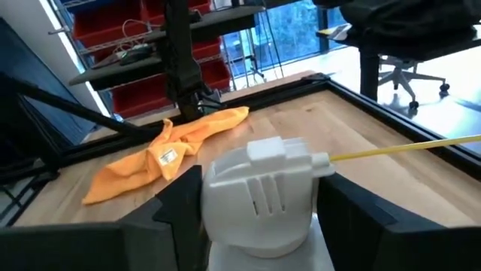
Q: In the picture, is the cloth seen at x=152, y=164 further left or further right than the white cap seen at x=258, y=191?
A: Left
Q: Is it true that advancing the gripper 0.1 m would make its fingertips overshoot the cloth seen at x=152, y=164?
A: Nope
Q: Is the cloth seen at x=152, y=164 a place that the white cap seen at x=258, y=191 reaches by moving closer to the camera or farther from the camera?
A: Farther
